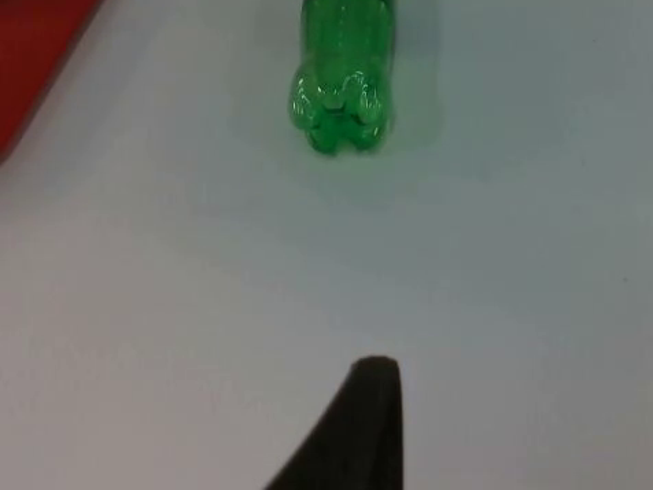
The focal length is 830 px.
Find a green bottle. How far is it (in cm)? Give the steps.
Pixel: (339, 95)
Edge pixels: (301, 19), (393, 23)
Span in pixels = √((393 - 301)² + (23 - 19)²) = 92 px
True span ≈ 5.9 cm
Distance = focal length × true span / span in pixels = 830 × 5.9 / 92 = 53.2 cm
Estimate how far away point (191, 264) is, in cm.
47.0
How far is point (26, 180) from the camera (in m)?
0.515
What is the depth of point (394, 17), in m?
0.608
